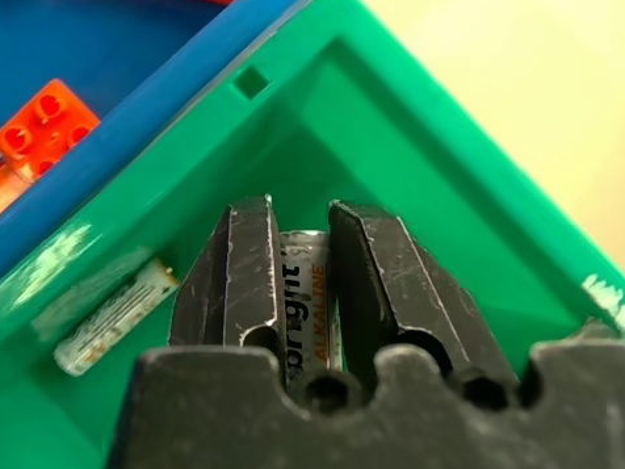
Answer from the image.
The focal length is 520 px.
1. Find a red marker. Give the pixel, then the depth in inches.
The camera can't see the red marker from here.
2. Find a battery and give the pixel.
<306, 283>
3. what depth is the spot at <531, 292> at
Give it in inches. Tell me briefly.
I'd estimate 5.3 inches.
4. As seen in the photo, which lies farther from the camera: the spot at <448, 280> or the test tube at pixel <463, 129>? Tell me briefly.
There isn't a test tube in this view.
